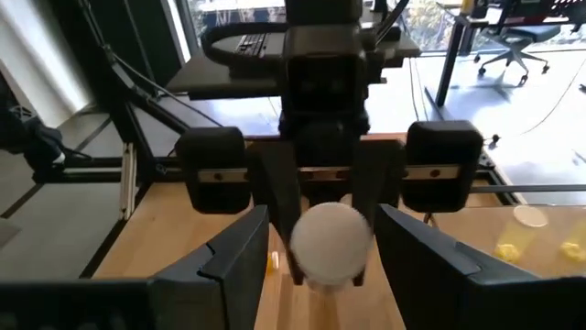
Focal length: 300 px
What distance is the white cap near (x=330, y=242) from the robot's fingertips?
0.6in.

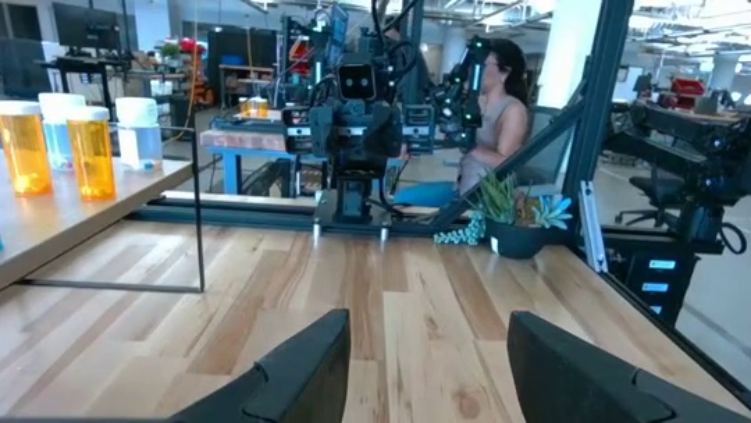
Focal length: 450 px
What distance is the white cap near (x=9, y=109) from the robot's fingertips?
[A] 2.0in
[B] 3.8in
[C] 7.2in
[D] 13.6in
D

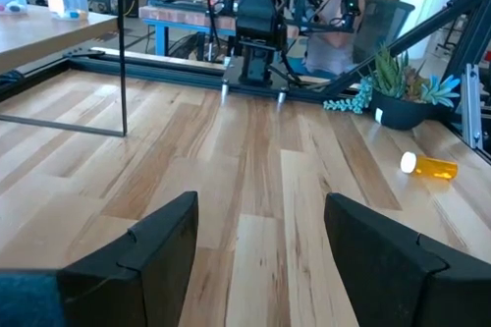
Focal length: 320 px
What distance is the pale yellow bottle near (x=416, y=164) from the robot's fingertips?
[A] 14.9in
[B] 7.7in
A

